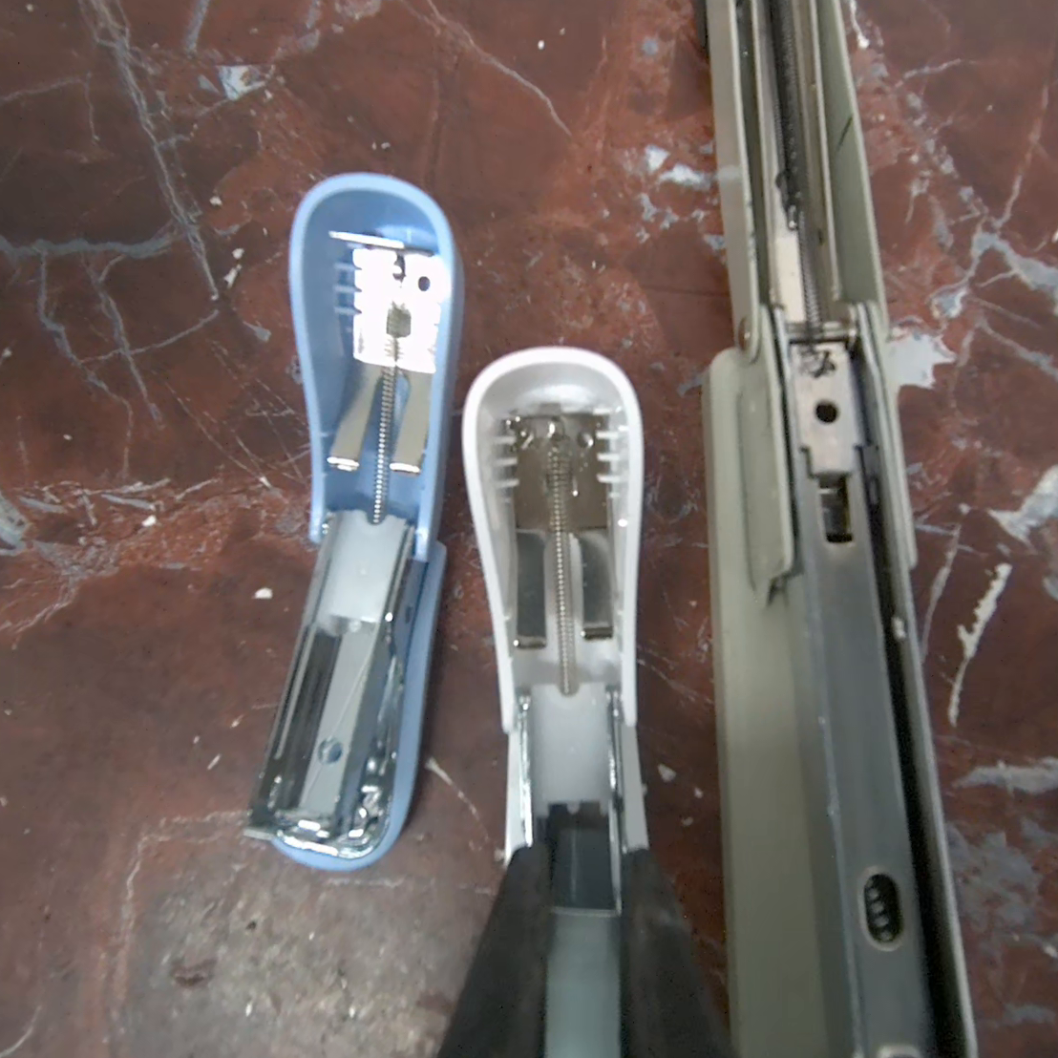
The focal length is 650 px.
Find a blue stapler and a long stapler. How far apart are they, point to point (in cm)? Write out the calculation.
Blue stapler: at (372, 256), depth: about 10.7 cm
Long stapler: at (843, 937), depth: about 9.2 cm
Offset across the image: about 12.0 cm
Depth offset = 10.7 - 9.2 = 1.5 cm
Straight-line distance = sqrt(offset across the image^2 + depth offset^2) = sqrt(12.0^2 + 1.5^2) = 12.1 cm
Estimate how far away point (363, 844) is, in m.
0.114
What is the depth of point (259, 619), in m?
0.134
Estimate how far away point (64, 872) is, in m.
0.125
